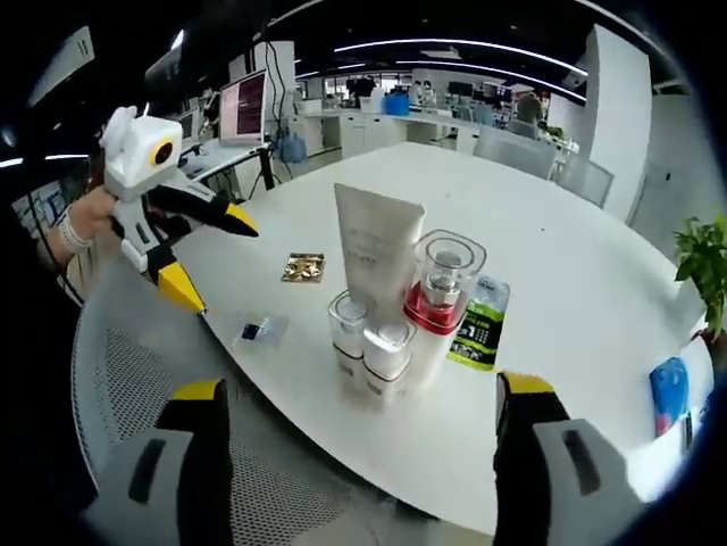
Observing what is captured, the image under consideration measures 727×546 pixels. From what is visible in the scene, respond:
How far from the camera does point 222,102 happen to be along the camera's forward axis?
61.1 centimetres

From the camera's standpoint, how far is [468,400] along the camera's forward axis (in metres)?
0.203

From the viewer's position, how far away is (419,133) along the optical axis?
9.830 feet

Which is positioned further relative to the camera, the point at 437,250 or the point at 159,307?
the point at 159,307

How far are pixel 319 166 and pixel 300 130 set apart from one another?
841 mm

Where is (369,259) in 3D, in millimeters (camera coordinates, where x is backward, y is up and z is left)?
(-152, 8, -5)

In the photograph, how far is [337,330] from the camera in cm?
15.9

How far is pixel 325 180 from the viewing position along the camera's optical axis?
66.8 cm

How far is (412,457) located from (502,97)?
541.0 cm

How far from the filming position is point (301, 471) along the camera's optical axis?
0.165 metres

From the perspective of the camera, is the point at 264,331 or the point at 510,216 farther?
the point at 510,216

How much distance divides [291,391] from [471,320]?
23.1 cm

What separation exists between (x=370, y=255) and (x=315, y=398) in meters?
0.164

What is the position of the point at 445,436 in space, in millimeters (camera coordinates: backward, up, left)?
(-179, -156, -80)

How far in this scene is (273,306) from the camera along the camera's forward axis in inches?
12.30

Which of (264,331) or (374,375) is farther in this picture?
(264,331)

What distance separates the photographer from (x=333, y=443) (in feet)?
0.594
